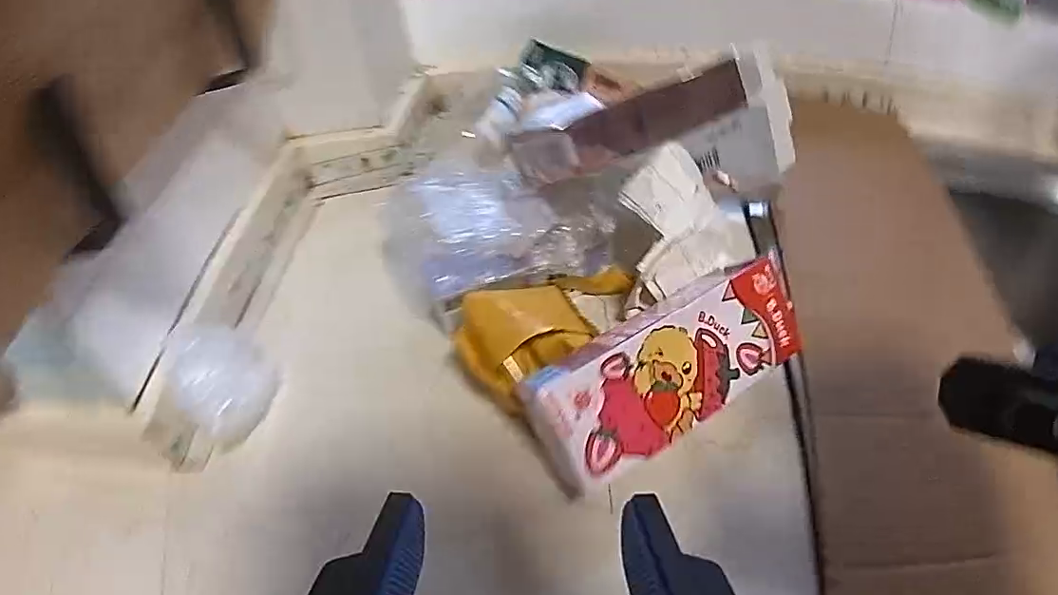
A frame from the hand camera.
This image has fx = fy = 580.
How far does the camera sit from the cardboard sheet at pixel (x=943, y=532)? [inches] About 9.5 in from the camera.
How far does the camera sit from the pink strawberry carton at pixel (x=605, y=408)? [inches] About 10.5 in from the camera.
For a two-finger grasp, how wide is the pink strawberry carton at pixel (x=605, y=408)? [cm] Looks like 6.1 cm.
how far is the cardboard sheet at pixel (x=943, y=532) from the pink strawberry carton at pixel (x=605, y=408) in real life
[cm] Close to 19.8 cm.
